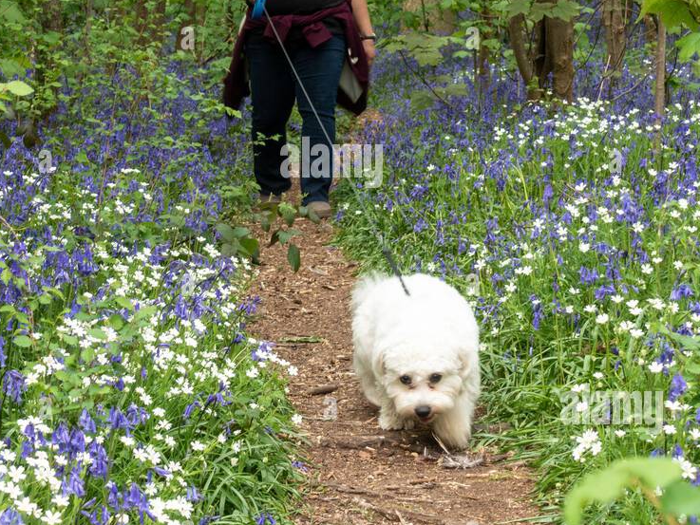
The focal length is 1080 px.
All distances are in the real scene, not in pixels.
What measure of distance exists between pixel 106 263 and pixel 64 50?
197 inches

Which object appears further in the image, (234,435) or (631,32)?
(631,32)

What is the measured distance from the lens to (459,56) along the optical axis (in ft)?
42.2

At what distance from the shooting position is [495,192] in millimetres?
7769

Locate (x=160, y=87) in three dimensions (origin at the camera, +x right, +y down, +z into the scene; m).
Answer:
(-1.62, -1.49, 9.12)

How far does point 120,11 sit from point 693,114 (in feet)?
18.5

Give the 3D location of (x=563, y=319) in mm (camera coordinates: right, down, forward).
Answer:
(1142, 302, 5802)

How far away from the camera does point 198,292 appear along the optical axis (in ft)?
18.6

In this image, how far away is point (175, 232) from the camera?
6.72 m

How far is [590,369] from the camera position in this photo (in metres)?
5.23

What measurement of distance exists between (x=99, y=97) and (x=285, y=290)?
299 centimetres

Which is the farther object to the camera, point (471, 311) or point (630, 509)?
point (471, 311)

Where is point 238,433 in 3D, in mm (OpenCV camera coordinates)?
(-473, 724, 4610)

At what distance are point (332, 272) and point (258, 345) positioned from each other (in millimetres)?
2781

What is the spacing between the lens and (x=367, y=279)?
633 cm

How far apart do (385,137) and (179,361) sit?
18.8 ft

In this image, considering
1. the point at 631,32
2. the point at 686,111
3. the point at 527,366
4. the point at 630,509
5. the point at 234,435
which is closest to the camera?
the point at 630,509

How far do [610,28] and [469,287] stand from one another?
5319 millimetres

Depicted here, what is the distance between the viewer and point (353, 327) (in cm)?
591

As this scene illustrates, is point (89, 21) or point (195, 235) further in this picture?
point (89, 21)

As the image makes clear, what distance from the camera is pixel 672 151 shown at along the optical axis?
769 centimetres

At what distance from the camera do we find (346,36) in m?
8.11

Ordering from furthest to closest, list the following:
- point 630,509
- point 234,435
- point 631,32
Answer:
1. point 631,32
2. point 234,435
3. point 630,509
